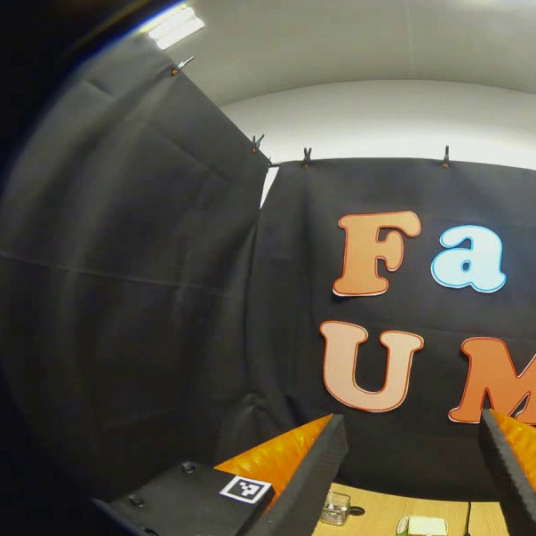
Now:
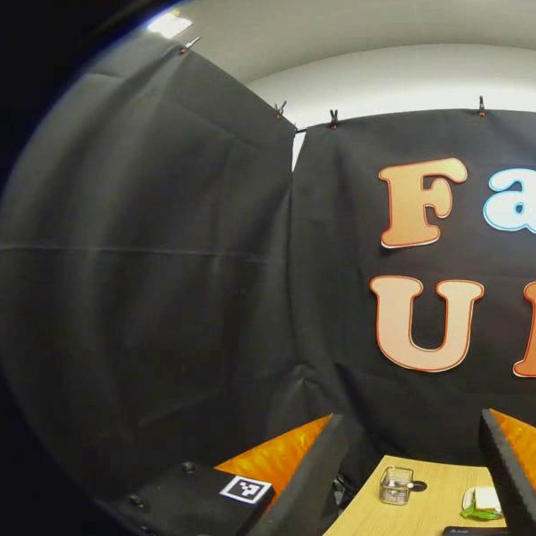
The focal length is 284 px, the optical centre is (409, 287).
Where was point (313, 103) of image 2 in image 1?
[289, 135]
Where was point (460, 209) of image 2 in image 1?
[409, 263]
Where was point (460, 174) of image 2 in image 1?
[414, 228]
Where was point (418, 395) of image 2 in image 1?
[358, 430]
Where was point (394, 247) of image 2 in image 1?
[344, 295]
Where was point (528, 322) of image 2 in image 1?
[464, 374]
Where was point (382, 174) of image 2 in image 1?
[342, 222]
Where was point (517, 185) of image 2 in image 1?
[467, 242]
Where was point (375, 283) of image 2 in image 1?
[324, 327]
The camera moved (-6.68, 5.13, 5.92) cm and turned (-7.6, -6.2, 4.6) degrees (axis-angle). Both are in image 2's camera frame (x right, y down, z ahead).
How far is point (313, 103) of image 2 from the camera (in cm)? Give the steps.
Same point in image 1: (289, 135)
Lens distortion: too large to triangulate
Depth ≈ 95.0 cm
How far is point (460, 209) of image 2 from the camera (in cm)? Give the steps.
Same point in image 1: (409, 263)
Lens distortion: too large to triangulate
Depth ≈ 77.7 cm
